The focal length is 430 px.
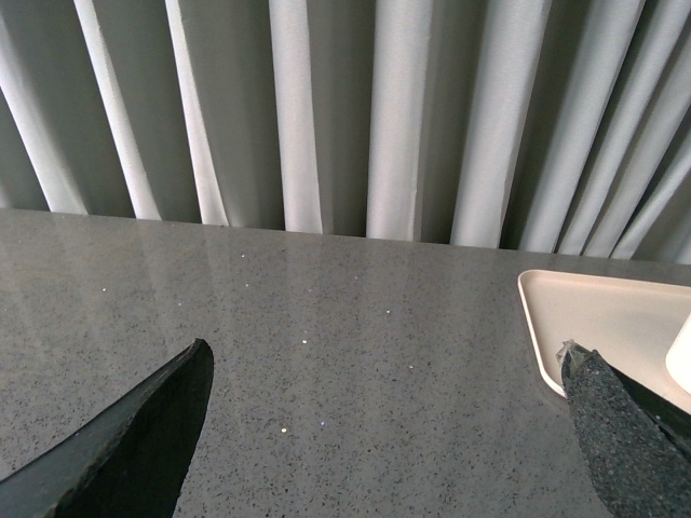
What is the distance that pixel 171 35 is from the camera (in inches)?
22.45

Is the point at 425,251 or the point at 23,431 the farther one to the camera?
the point at 425,251

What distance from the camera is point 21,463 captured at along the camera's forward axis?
0.34 m

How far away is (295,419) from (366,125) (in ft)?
1.37

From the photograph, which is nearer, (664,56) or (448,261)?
(664,56)

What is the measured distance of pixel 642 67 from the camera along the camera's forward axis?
47.9 centimetres

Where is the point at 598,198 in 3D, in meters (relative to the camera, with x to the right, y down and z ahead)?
(0.347, -0.092, 0.584)

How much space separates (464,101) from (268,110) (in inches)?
10.78

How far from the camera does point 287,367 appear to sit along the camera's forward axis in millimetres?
432

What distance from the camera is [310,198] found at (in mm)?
647

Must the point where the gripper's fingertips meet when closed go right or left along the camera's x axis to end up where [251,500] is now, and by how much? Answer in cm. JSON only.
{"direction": "left", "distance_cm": 7.8}

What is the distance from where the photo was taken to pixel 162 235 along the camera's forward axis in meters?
0.68

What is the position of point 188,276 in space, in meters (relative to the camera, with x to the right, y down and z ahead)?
(-0.209, 0.016, 0.575)

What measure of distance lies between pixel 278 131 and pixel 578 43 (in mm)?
401

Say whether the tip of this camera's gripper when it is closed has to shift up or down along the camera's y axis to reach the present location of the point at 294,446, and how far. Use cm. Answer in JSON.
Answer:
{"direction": "down", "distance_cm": 12.8}

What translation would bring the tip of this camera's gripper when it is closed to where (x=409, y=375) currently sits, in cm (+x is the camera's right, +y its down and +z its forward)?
(5.5, 8.7, 32.4)

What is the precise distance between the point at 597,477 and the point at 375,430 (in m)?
0.30

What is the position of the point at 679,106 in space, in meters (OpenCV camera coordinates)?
(0.392, -0.186, 0.499)

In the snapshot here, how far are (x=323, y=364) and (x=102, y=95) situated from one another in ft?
1.58

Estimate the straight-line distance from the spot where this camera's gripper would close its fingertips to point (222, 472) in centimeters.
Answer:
29.0

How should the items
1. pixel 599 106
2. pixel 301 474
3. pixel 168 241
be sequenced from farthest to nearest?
pixel 168 241 > pixel 599 106 > pixel 301 474

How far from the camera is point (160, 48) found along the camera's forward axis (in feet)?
1.90

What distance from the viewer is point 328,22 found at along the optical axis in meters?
0.52

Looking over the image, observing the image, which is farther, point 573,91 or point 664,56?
point 573,91

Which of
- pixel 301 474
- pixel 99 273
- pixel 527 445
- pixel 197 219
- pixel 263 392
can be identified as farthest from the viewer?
pixel 197 219

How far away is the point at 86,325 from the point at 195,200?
300 millimetres

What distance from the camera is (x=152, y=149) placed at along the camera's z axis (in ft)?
2.11
